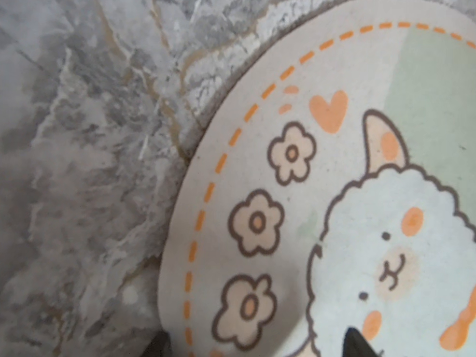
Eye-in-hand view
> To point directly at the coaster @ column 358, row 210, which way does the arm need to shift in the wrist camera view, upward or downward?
up
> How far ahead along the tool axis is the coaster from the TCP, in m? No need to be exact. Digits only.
0.03
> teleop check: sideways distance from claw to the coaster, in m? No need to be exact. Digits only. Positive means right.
+0.04
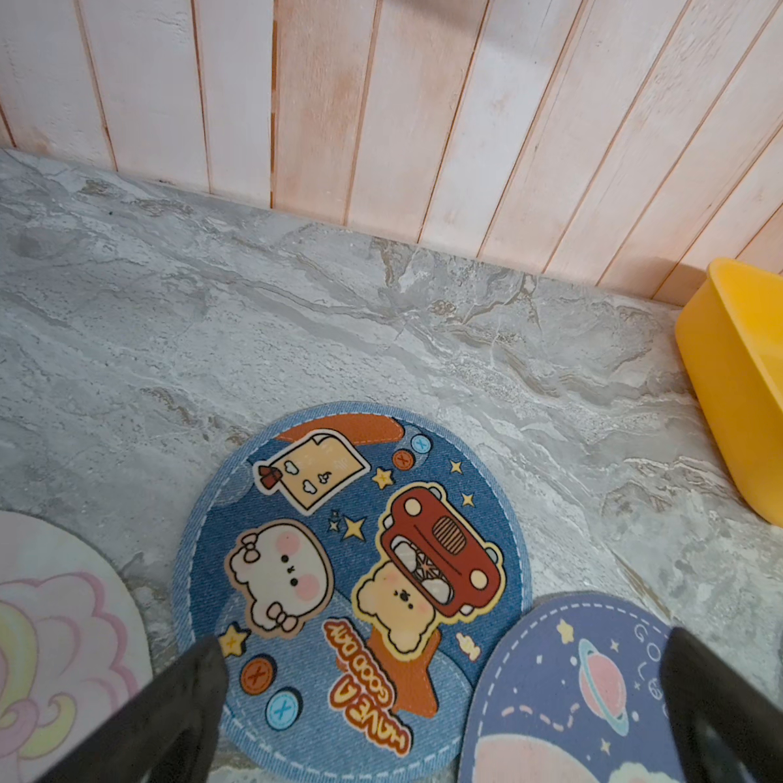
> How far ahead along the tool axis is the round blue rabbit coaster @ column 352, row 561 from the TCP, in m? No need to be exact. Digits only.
0.10
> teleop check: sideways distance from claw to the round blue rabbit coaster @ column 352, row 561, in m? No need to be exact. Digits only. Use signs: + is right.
-0.05
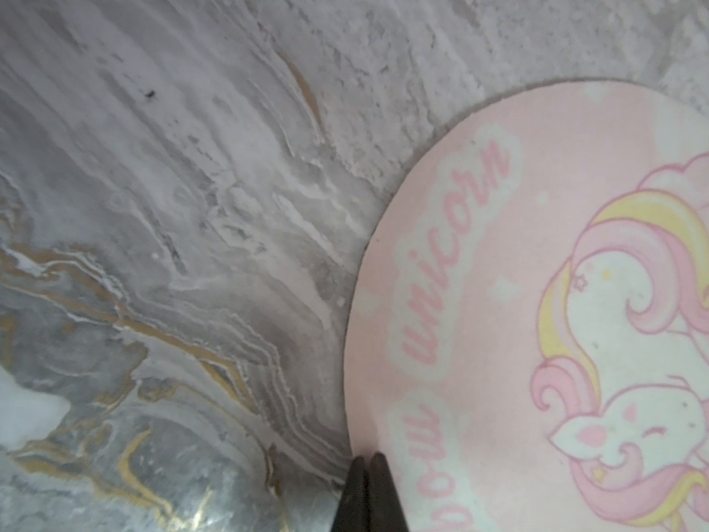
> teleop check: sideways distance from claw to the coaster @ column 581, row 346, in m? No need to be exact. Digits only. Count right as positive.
+0.07
